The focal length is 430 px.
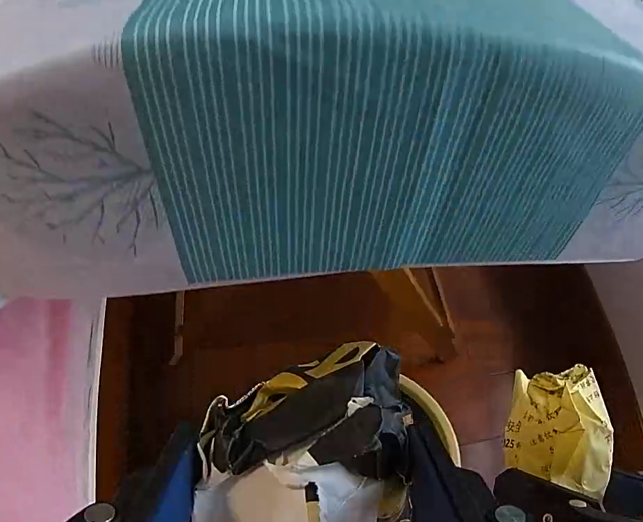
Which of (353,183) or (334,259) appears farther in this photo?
(334,259)

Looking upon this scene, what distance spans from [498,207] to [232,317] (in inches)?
25.13

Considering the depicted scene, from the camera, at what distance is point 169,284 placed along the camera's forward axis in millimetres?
224

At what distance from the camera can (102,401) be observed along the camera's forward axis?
490 mm

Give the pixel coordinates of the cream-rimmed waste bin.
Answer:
(432, 410)

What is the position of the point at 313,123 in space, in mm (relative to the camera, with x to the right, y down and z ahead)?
(-3, -51, 154)

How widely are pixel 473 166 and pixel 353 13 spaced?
86 millimetres

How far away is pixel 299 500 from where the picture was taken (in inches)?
3.28

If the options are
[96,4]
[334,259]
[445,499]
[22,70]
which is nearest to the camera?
[445,499]

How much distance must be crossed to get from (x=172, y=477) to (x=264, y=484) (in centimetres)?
2.1

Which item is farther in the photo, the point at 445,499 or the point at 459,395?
the point at 459,395

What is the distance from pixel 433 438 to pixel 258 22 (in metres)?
0.135

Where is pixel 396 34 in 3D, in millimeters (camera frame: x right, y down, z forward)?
(26, -79, 131)

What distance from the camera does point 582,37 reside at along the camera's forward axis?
0.147m

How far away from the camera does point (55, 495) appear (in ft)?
0.893

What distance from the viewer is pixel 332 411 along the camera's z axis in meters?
0.097

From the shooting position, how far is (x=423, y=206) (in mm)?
198

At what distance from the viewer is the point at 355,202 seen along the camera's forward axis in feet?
0.627

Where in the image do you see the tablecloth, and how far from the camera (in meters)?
[370,98], 0.147 meters

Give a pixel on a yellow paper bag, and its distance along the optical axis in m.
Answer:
(557, 423), 0.162 m
